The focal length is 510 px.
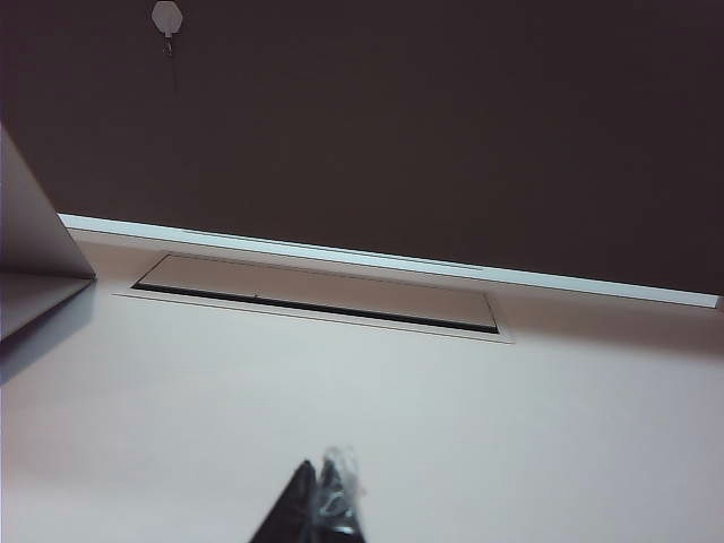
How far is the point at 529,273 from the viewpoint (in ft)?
2.079

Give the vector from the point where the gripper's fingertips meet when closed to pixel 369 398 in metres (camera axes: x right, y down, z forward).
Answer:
(0.010, 0.063, 0.305)

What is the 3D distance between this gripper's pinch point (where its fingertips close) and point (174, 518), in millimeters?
232

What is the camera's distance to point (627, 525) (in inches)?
12.50

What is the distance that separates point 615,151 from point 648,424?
0.986 feet

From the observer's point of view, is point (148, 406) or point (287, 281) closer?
point (148, 406)

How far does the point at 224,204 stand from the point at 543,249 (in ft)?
1.262

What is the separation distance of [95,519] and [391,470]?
0.563ft

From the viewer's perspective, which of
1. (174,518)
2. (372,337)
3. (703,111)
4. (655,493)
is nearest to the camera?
(174,518)

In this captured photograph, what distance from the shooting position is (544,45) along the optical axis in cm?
52.6

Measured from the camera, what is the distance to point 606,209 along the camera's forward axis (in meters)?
0.596

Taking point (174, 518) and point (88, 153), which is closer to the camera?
point (174, 518)

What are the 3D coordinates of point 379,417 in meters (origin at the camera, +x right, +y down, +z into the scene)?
(0.008, 0.110, 0.382)

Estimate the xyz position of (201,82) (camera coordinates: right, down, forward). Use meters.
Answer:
(-0.179, -0.202, 0.555)

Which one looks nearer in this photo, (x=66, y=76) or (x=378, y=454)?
(x=378, y=454)

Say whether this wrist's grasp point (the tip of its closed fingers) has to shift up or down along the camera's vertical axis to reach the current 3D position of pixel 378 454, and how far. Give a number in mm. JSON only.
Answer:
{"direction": "down", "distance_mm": 87}

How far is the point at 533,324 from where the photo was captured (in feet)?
1.815

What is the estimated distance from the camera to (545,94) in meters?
0.546

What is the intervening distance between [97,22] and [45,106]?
0.374 feet

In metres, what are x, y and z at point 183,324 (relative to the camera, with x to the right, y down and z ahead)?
(-0.167, 0.049, 0.467)

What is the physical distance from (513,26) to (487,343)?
0.318 metres

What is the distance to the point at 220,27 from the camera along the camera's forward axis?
20.95 inches

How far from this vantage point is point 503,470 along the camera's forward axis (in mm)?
348

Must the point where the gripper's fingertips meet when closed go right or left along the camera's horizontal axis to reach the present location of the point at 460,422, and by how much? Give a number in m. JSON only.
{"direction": "right", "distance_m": 0.079}

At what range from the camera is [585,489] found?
34.2cm

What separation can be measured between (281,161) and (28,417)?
1.164 ft

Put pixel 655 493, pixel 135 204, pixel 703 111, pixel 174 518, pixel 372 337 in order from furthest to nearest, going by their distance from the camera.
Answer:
pixel 135 204 → pixel 703 111 → pixel 372 337 → pixel 655 493 → pixel 174 518
